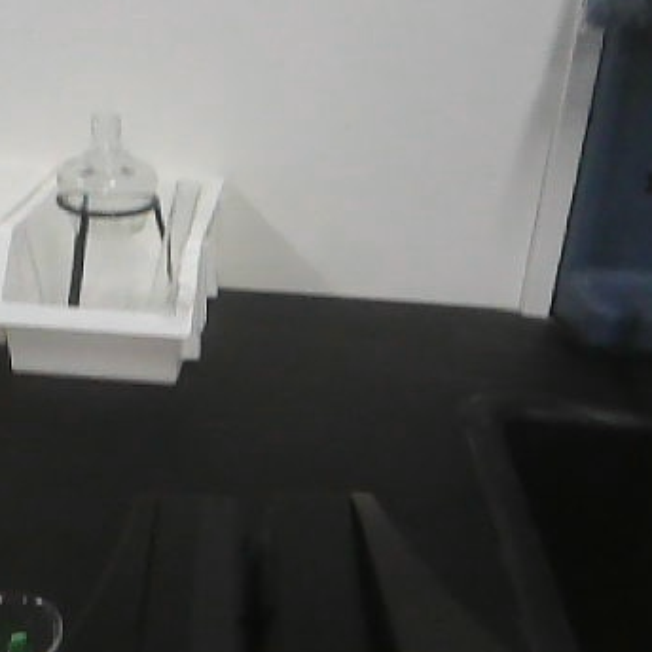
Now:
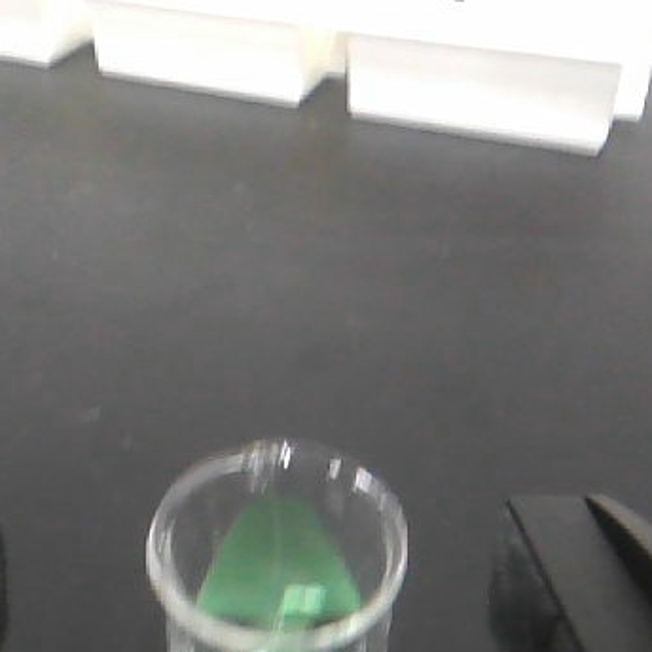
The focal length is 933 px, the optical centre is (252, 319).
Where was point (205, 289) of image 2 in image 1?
out of view
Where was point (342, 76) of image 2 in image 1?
[3, 345]
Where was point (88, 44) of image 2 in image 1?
out of view
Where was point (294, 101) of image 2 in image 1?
out of view
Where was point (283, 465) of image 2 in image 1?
out of view
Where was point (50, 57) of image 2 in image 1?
out of view
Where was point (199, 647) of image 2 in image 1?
out of view
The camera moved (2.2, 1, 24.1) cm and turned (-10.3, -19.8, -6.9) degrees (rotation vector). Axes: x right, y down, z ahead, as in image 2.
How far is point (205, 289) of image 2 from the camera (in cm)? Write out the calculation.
Match in image 1: out of view, so can't triangulate
Depth by eye ~ 36.3 cm
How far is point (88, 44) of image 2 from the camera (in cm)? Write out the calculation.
Match in image 1: out of view, so can't triangulate
Depth by eye ~ 58.8 cm
